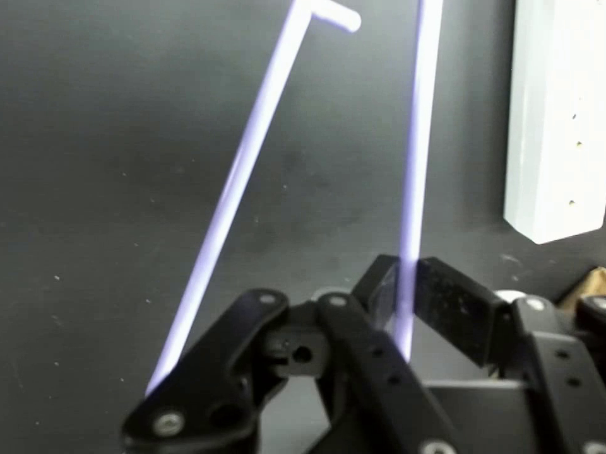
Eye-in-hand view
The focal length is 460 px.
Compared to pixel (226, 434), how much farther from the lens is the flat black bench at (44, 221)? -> about 19.5 centimetres
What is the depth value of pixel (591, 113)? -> about 27.5 centimetres
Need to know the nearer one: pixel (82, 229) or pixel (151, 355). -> pixel (82, 229)
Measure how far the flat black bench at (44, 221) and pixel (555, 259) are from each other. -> about 36.6 centimetres
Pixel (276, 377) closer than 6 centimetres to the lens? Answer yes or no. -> no
